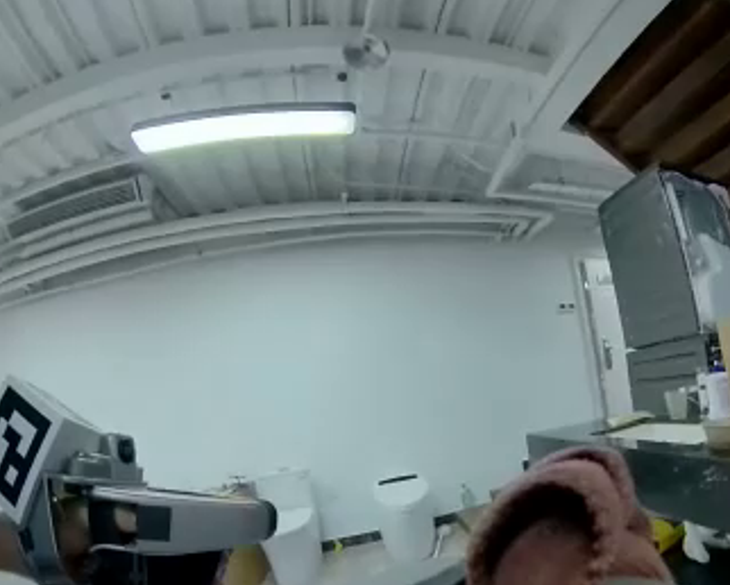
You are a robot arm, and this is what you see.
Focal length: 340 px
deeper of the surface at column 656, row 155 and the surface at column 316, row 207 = surface at column 316, row 207
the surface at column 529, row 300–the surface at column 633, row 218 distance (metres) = 1.75
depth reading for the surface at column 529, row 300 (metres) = 3.07
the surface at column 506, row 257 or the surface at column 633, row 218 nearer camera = surface at column 633, row 218
